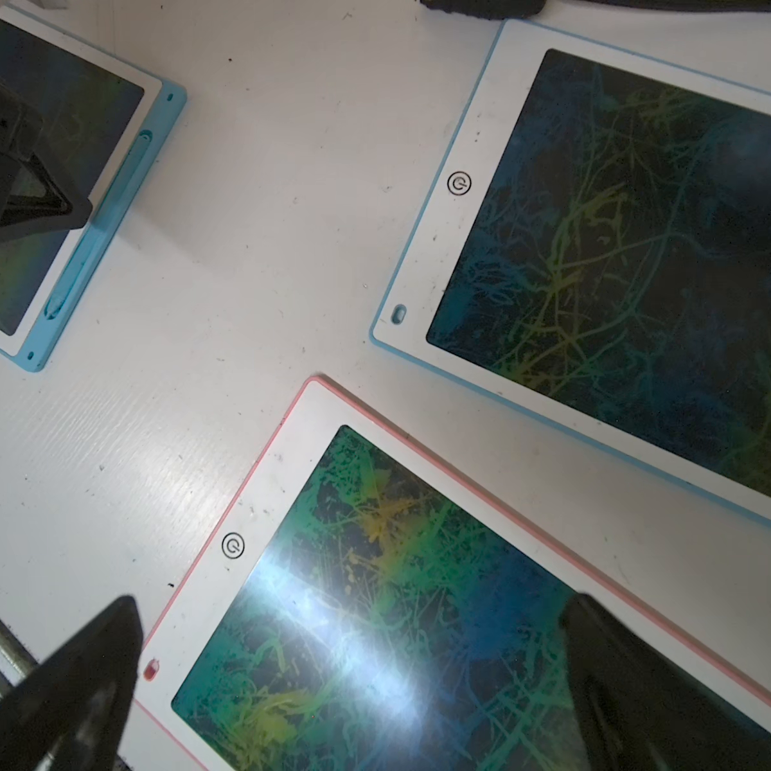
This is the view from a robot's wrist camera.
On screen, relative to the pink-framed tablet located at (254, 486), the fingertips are lower.
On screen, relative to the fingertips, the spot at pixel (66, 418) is higher.
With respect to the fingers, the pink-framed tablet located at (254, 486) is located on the left.
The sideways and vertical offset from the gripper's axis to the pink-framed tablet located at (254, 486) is 48 millimeters to the left and 63 millimeters down.
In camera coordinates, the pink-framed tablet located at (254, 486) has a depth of 232 millimeters.
